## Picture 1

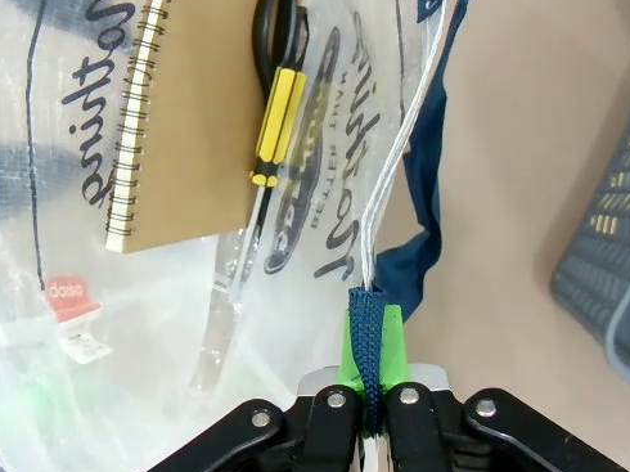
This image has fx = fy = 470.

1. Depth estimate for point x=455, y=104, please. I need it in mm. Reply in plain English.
Seen from the camera, point x=455, y=104 lies at a depth of 338 millimetres.
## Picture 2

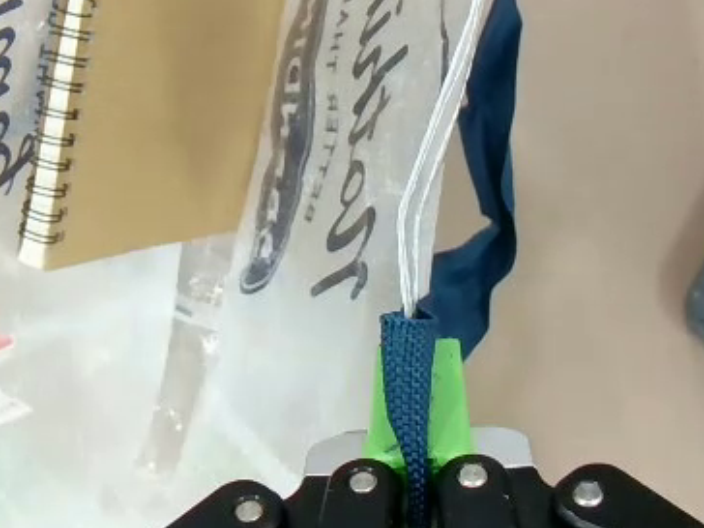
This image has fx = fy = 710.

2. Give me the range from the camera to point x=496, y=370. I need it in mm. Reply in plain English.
Seen from the camera, point x=496, y=370 lies at a depth of 350 millimetres.
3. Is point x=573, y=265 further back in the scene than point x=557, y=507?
Yep.
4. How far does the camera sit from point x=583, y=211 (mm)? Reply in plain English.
The depth of point x=583, y=211 is 341 millimetres.
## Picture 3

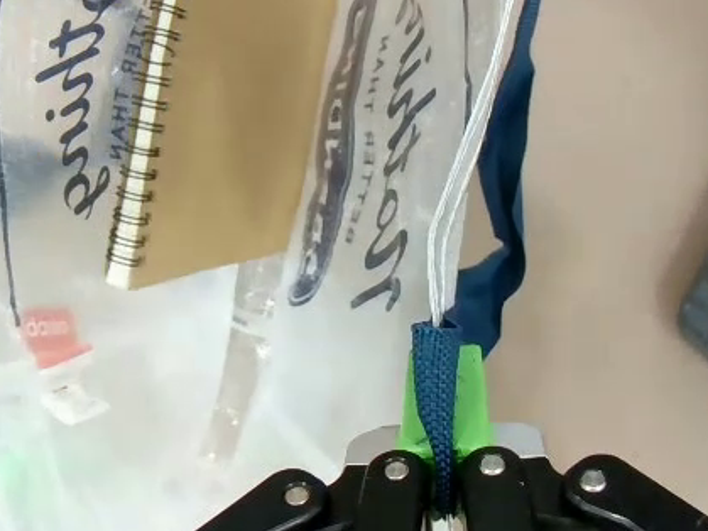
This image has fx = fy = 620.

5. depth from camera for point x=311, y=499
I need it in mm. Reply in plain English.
From the lens, point x=311, y=499 is about 98 millimetres away.
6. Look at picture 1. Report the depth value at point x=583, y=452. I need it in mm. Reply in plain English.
Looking through the camera, point x=583, y=452 is about 80 millimetres away.
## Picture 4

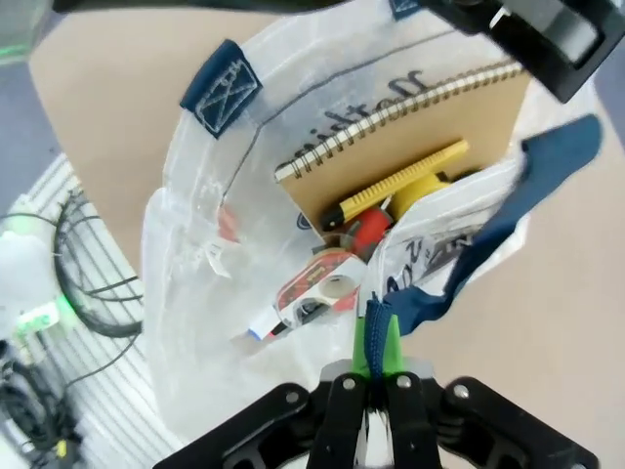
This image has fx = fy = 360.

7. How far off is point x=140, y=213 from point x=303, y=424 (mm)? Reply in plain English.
From point x=303, y=424 to point x=140, y=213 it is 316 millimetres.
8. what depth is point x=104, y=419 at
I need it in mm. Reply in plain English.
The scene depth at point x=104, y=419 is 458 millimetres.
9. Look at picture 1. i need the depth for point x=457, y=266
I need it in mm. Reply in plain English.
By my estimate, point x=457, y=266 is 342 millimetres from the camera.
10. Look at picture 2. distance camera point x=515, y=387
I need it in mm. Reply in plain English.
Point x=515, y=387 lies at roughly 350 millimetres from the camera.
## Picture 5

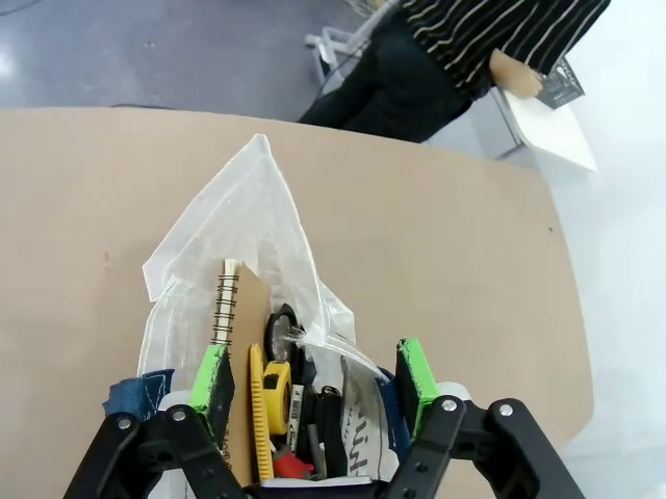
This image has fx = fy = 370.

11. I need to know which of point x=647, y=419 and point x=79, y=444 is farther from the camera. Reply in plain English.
Looking at point x=647, y=419 and point x=79, y=444, the one further back is point x=647, y=419.
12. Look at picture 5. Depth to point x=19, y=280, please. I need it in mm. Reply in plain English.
Looking through the camera, point x=19, y=280 is about 261 millimetres away.
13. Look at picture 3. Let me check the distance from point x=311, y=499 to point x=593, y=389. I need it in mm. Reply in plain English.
The vector from point x=311, y=499 to point x=593, y=389 has a length of 284 millimetres.
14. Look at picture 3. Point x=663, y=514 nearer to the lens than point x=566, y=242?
Yep.
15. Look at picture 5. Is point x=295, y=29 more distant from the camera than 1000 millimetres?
Yep.
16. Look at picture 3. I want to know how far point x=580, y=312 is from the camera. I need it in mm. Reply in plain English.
The estimated depth of point x=580, y=312 from the camera is 337 millimetres.
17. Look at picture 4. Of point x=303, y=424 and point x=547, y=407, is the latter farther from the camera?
Yep.
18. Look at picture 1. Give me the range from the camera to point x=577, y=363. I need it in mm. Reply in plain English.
Point x=577, y=363 has a depth from the camera of 329 millimetres.
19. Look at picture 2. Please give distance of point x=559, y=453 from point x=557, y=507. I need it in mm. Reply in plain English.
Between point x=559, y=453 and point x=557, y=507, the distance is 268 millimetres.
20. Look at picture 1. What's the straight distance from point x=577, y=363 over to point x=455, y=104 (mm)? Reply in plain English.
distance from point x=577, y=363 to point x=455, y=104 is roughly 227 millimetres
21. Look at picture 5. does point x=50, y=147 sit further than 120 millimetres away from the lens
Yep.
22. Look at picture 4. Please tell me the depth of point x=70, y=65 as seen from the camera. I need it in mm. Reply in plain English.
Point x=70, y=65 lies at roughly 331 millimetres from the camera.
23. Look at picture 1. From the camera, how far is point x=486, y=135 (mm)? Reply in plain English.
The distance between the lens and point x=486, y=135 is 336 millimetres.
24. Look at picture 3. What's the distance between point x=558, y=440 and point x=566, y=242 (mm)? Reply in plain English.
Between point x=558, y=440 and point x=566, y=242, the distance is 116 millimetres.
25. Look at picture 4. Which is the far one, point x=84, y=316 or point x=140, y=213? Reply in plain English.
Seen from the camera, of point x=84, y=316 and point x=140, y=213 the further one is point x=84, y=316.
